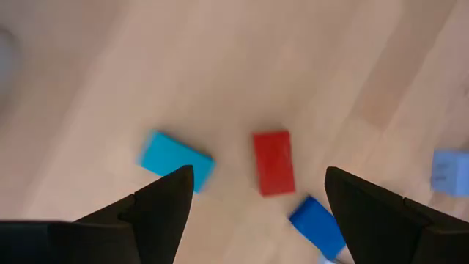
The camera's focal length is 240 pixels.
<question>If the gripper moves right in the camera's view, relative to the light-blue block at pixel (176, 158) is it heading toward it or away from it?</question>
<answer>away from it</answer>
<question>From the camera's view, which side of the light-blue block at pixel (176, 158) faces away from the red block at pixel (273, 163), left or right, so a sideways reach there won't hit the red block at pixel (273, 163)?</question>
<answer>left</answer>
